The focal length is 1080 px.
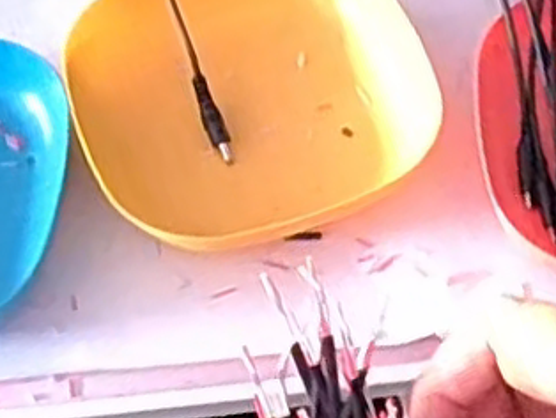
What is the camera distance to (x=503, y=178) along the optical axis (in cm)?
42.6

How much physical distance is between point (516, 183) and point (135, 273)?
154 millimetres

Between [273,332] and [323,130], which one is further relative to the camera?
[323,130]

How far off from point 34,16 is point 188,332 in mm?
180

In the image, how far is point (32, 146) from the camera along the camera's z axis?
45.3 centimetres

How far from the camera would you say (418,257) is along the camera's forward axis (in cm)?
41.9

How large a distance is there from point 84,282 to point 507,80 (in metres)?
0.19

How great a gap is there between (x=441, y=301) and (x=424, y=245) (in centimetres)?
2.7

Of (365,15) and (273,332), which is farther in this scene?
(365,15)

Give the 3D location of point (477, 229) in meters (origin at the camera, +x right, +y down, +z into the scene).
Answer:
(0.079, 0.008, 0.423)

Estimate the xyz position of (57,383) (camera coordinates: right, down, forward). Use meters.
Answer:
(-0.082, 0.065, 0.397)

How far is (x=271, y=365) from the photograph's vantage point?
379 mm

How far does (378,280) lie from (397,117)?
0.243 feet

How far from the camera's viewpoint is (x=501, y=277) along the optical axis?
410 mm

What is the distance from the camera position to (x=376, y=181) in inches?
17.29

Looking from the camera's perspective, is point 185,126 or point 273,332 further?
point 185,126

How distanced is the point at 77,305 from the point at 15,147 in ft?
0.26

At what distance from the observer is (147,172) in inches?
17.19

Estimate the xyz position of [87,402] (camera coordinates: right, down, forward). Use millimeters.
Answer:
(-70, 72, 394)

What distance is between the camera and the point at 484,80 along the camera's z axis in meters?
0.44

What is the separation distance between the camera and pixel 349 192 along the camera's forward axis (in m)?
0.44
